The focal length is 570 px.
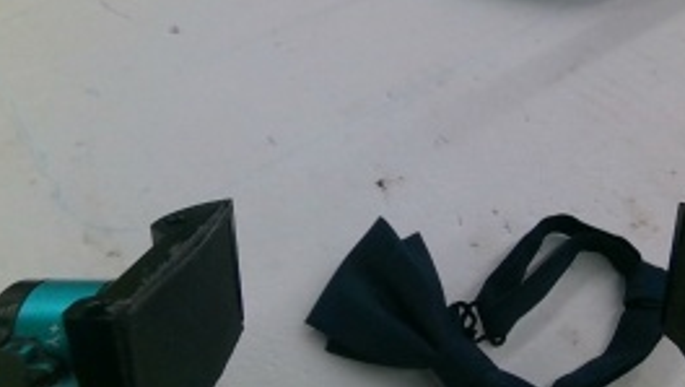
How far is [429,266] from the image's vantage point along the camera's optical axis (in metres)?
0.205

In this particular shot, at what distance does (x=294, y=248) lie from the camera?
0.235m

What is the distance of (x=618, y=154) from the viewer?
264 millimetres

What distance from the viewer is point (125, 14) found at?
33.2 centimetres

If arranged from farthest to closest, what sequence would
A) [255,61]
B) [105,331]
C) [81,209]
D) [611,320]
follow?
[255,61] → [81,209] → [611,320] → [105,331]

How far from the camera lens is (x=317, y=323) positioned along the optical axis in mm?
209

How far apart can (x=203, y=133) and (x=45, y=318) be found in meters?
0.203

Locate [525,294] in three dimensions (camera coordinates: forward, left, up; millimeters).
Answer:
(214, -72, -40)

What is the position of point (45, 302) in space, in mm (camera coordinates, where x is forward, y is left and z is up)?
(81, 40, -15)

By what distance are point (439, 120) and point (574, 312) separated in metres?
0.114

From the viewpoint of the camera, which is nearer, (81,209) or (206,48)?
(81,209)

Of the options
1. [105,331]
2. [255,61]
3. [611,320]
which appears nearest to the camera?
[105,331]

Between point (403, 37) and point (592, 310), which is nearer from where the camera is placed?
point (592, 310)

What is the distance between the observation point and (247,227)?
0.794 ft

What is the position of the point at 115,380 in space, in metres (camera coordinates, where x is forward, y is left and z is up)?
(0.069, 0.027, -0.022)

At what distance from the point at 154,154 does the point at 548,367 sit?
7.61 inches

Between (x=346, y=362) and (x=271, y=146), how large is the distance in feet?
0.363

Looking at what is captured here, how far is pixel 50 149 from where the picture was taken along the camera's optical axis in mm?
270

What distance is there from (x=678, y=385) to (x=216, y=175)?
20.7 cm

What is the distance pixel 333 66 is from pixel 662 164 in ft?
0.572

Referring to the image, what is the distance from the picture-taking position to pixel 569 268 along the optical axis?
22.6cm

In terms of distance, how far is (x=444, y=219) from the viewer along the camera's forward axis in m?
0.242

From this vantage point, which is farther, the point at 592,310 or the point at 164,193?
the point at 164,193
